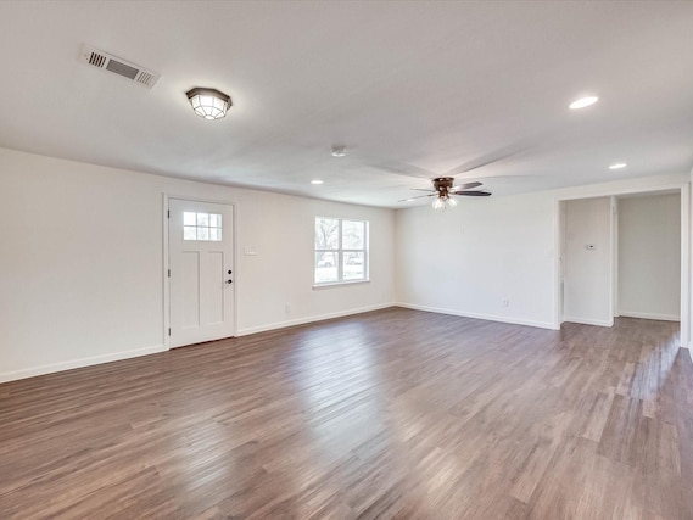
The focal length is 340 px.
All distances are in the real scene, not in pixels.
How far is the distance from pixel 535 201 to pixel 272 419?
17.8 feet

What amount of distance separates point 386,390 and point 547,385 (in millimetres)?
1571

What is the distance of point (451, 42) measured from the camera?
1.64 metres

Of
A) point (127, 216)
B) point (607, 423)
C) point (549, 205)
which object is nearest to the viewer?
point (607, 423)

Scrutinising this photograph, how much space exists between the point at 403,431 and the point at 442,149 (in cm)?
250

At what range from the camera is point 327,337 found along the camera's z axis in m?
5.03

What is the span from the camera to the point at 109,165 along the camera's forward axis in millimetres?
3727

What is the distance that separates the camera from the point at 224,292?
4952 mm

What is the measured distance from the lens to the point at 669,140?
3.20 metres

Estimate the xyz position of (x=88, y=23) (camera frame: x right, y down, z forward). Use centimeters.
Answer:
(-115, -105, 144)

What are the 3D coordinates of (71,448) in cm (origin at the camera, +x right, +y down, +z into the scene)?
(-183, 125, 215)

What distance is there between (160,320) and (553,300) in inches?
236

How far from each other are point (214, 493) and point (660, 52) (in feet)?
10.6

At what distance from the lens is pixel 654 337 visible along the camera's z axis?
17.1 feet

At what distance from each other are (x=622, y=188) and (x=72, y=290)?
7.19 meters

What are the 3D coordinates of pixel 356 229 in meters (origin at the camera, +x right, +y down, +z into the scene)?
(0.19, -0.64, 7.17)

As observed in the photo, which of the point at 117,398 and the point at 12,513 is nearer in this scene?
the point at 12,513

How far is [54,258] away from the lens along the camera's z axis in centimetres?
347

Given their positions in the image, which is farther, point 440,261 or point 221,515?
point 440,261

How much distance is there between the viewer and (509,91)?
2.16 meters

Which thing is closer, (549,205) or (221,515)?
(221,515)

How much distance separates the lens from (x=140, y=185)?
161 inches

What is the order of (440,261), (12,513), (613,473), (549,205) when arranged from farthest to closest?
(440,261) > (549,205) > (613,473) > (12,513)
